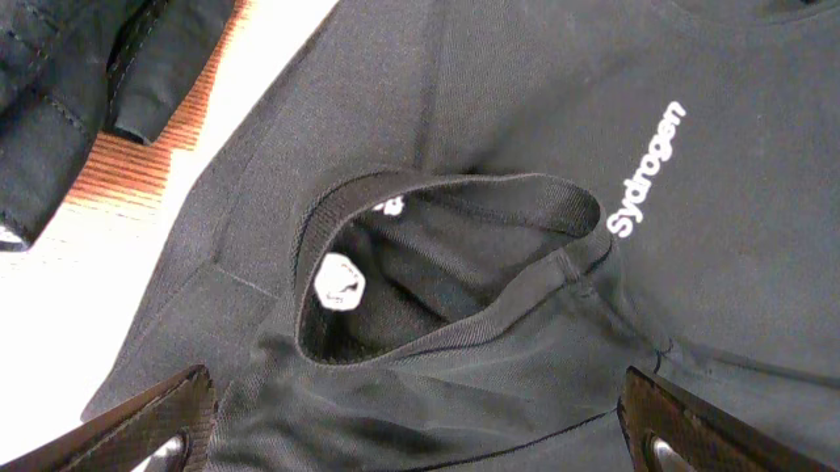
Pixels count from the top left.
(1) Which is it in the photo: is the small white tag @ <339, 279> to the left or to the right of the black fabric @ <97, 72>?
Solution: right
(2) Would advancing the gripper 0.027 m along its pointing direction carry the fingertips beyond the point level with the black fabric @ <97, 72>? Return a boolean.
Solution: false
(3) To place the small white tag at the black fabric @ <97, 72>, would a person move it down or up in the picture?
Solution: up
